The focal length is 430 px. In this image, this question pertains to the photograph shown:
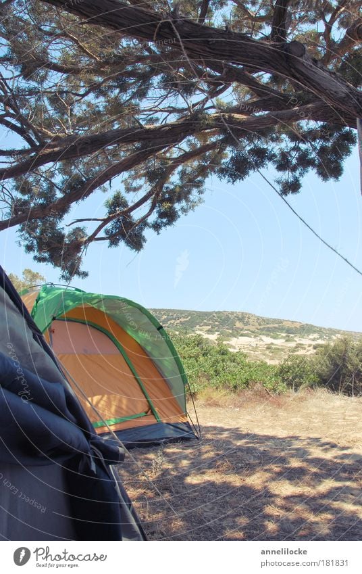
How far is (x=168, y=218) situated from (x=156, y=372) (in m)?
2.18

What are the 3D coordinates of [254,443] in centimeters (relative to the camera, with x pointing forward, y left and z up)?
(531, -91, -194)

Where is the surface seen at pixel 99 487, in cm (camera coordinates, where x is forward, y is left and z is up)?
(204, 39, -95)

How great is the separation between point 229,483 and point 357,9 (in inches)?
193

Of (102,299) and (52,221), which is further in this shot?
(102,299)

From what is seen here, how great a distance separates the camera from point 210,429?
243 inches

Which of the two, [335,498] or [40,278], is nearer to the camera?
[335,498]

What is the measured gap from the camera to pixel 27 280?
15797mm

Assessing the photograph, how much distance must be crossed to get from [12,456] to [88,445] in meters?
0.34

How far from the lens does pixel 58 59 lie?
4473 millimetres

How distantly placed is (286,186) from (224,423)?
147 inches

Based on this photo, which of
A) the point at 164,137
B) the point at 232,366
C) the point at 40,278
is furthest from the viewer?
the point at 40,278

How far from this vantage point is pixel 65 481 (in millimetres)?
2080

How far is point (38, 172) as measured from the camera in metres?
4.32

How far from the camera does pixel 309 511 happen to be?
128 inches

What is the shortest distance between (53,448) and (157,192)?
11.8 feet

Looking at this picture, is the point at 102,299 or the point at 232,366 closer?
the point at 102,299

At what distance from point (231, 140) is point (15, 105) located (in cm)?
218

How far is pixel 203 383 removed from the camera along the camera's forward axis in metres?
9.14

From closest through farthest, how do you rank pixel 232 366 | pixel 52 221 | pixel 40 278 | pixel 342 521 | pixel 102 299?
pixel 342 521 → pixel 52 221 → pixel 102 299 → pixel 232 366 → pixel 40 278

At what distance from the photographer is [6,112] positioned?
436 centimetres

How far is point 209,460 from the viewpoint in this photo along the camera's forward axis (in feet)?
15.4

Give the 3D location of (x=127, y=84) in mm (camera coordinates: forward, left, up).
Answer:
(4324, 534, 2040)
